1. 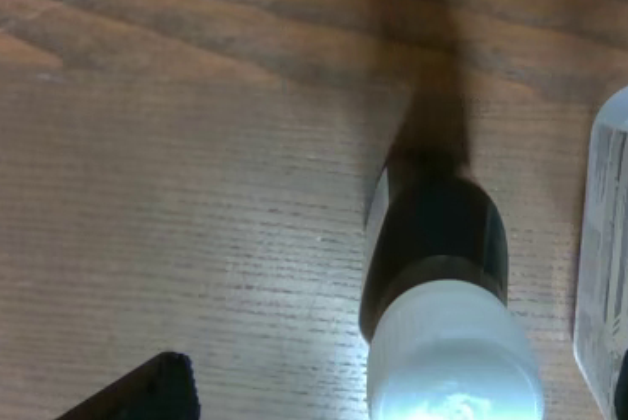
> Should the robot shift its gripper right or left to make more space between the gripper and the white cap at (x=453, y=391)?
left
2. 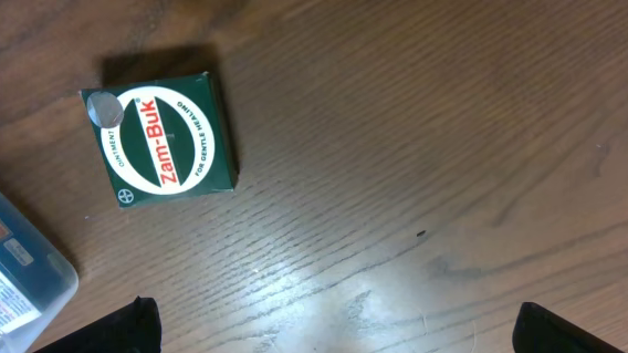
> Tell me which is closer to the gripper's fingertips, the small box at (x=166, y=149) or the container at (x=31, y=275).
small box
